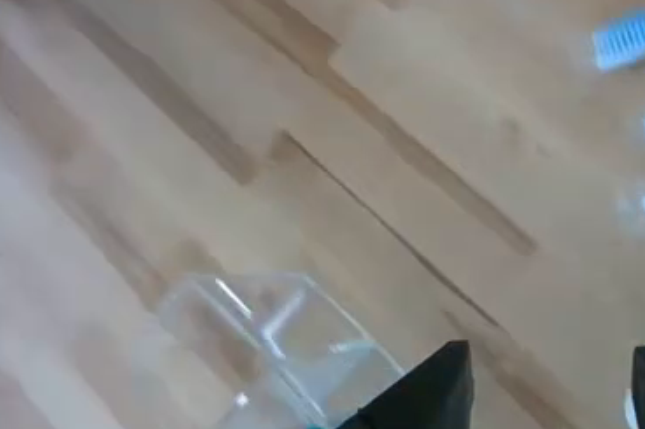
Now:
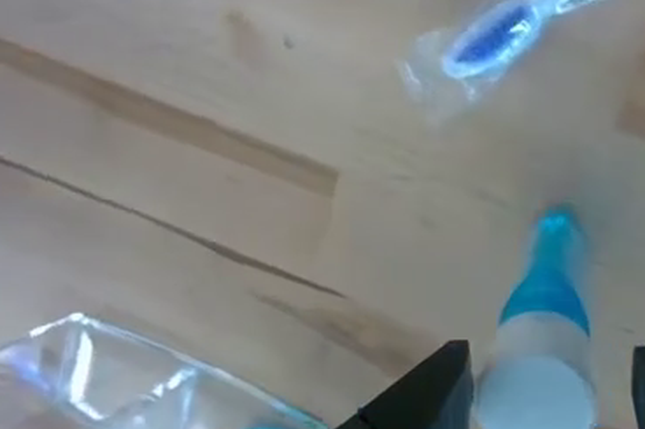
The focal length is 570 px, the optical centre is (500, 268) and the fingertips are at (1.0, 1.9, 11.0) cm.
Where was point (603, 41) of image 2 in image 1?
out of view
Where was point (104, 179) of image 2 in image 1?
[371, 190]
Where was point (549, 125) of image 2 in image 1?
out of view
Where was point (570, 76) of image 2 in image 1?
out of view
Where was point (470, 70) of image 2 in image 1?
out of view
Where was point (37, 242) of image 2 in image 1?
[304, 216]
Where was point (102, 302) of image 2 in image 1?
[329, 272]
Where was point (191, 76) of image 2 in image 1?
[465, 146]
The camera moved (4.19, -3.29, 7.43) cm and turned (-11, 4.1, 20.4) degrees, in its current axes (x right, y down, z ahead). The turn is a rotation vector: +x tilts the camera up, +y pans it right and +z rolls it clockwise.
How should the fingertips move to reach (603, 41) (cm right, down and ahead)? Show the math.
Match in image 1: out of view, so can't triangulate
Depth ≈ 17.3 cm
Right of the camera = (x − centre x) × depth / focal length = (603 − 500) × 17.3 / 570 = 3.1 cm
Down from the camera = (y − centre y) × depth / focal length = (41 − 268) × 17.3 / 570 = -6.9 cm
From the fingertips = (right, down, depth) − fingertips = (3.1, -6.9, 17.3) − (1.0, 1.9, 11.0) = (2.1, -8.8, 6.3) cm
Between the fingers? no
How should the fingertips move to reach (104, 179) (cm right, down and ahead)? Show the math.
Match in image 1: (371, 190)
Lens distortion: small
Corrected for the turn = (371, 190) rotated by (11, -4.1, -20.4) degrees = (282, 135)
Parallax in x = 282 − 104 = 178 px
Pixels from centre = 282 − 500 = -218 px
Depth = (focal length × move right − pixels from centre × move ahead) / parallax = (570 × 4.19 − (-218) × 7.43) / 178 = (2388.3 − (-1619.74)) / 178 = 4008.04 / 178 = 22.5 cm
Right of the camera ≈ -15.9 cm
Down from the camera ≈ -3.6 cm
From the fingertips = (right, down, depth) − fingertips = (-15.9, -3.6, 22.5) − (1.0, 1.9, 11.0) = (-16.9, -5.5, 11.5) cm
Between the fingers? no
